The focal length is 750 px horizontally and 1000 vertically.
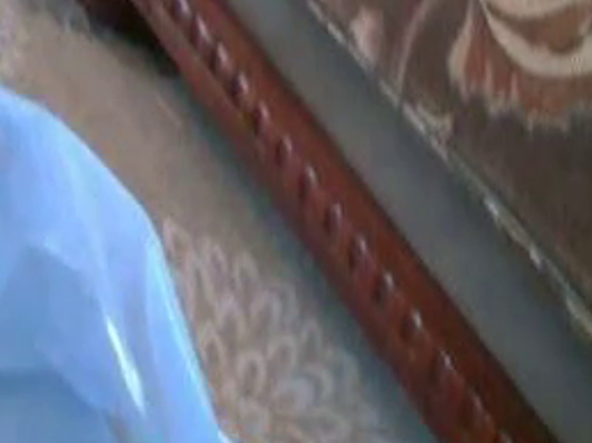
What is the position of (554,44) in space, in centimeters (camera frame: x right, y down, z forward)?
(19.0, -10.0, 60.5)

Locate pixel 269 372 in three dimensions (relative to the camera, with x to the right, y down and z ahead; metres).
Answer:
(-0.032, 0.123, 0.808)

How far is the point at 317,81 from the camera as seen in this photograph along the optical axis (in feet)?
2.679

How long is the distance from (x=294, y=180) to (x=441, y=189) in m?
0.161

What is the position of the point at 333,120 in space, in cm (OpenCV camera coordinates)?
(3.6, -8.0, 81.4)

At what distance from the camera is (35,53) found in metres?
0.911

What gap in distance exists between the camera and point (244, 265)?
897 mm

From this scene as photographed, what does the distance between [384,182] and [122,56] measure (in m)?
0.430

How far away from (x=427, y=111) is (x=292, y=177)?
0.210m

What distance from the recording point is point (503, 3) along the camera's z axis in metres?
0.621

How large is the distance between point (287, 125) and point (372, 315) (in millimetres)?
181

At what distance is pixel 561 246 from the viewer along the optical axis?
60.4 centimetres

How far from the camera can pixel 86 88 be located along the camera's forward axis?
3.055 feet

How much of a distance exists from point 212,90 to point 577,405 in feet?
1.500

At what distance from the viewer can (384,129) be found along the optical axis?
0.775 metres

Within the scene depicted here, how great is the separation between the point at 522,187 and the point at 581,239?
5.2 cm

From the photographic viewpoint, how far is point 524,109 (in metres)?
0.614

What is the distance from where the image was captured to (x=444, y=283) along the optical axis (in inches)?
30.04
